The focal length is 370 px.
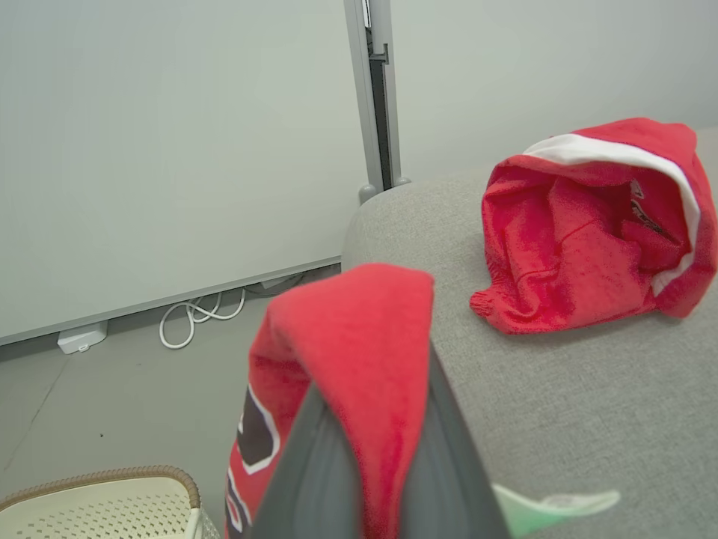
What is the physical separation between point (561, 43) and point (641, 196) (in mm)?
644

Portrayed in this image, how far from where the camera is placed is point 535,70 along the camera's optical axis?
69.3 cm

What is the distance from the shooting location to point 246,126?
2.188ft

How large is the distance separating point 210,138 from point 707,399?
0.736m

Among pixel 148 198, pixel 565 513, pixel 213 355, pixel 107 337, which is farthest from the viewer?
pixel 107 337

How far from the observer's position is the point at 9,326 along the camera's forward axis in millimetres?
802

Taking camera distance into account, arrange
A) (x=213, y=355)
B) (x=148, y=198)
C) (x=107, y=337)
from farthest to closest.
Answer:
(x=107, y=337) > (x=213, y=355) > (x=148, y=198)

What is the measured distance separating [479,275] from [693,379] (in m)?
0.158

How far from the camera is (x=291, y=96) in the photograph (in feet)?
2.141

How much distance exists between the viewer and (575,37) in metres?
0.666

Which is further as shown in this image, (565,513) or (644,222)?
(644,222)

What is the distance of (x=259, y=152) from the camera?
697 mm

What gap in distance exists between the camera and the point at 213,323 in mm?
860

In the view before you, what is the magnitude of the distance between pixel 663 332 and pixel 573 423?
0.313 ft

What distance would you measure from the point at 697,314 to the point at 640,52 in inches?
30.22

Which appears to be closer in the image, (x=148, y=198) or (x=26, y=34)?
(x=26, y=34)

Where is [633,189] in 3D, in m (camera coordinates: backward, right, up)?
(-0.217, 0.175, 0.051)

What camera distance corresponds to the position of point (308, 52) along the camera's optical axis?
61.8 centimetres

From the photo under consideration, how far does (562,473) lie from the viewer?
7.21 inches

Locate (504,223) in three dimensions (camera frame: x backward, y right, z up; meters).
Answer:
(-0.276, 0.113, 0.036)

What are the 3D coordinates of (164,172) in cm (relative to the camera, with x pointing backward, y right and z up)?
(-68.6, -35.4, 17.7)

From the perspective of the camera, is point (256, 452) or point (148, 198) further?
point (148, 198)

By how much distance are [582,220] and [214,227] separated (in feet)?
2.297
